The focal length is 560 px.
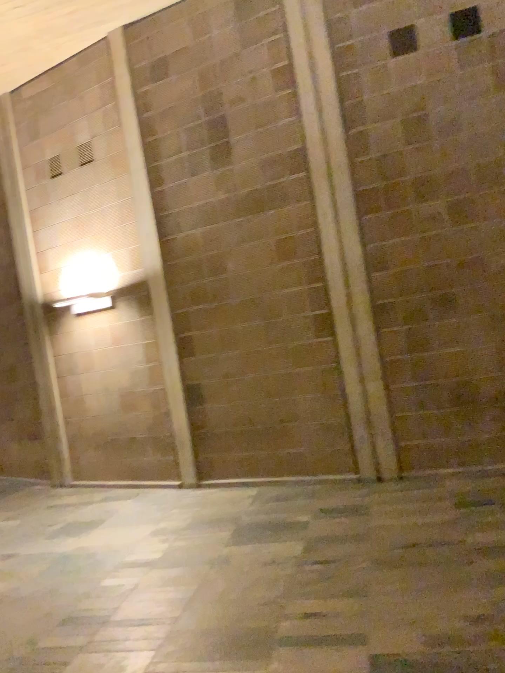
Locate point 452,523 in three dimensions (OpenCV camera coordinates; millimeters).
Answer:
(1356, 1308, 3764)

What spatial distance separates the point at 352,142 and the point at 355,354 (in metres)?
1.89

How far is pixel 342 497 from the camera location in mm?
4691

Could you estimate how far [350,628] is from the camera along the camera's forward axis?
269cm

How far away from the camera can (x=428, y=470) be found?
191 inches

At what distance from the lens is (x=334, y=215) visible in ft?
16.3

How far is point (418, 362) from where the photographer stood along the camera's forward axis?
485cm

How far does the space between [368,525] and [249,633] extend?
145cm

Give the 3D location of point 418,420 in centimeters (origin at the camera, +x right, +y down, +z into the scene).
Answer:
(146, 80, 488)

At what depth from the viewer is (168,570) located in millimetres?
3729

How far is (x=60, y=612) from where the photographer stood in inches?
133

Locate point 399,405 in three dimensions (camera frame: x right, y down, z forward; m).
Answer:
(1.31, 0.67, 4.92)

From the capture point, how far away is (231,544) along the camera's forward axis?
4012 mm

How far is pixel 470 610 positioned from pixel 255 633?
3.46 ft

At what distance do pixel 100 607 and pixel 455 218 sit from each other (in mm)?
3940

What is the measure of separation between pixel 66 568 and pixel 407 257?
3667mm

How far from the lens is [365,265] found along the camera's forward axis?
492cm

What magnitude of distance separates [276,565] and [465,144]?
3.62 m
